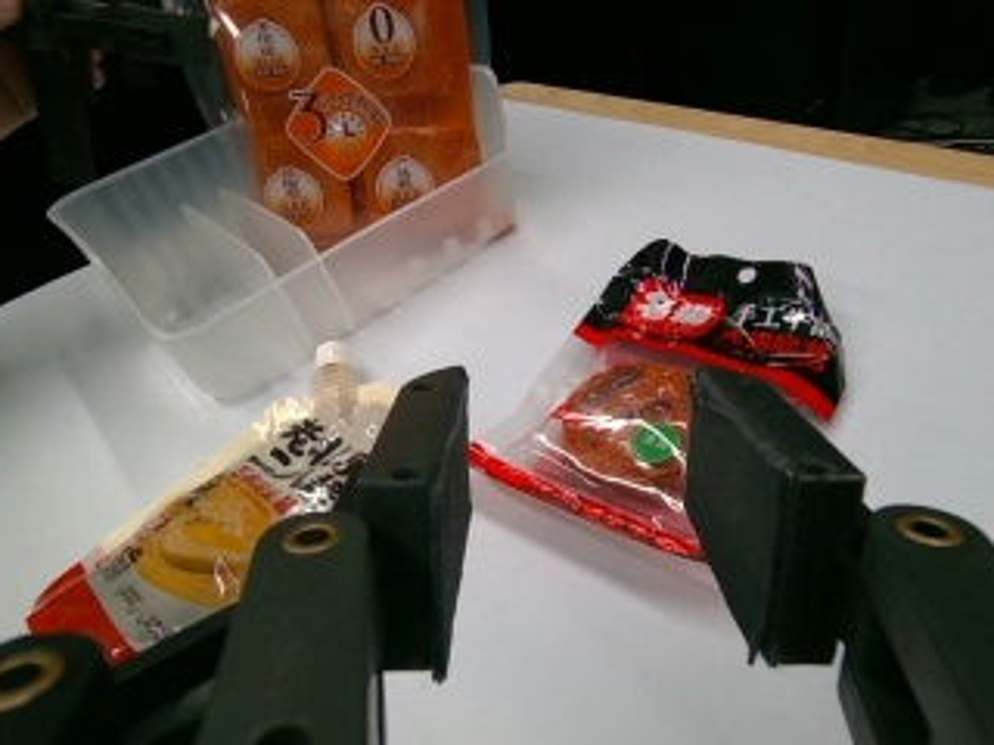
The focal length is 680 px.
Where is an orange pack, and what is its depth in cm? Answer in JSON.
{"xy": [349, 69], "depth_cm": 38.0}
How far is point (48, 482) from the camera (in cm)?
33.4
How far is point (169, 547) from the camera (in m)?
0.252
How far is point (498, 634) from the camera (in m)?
0.219
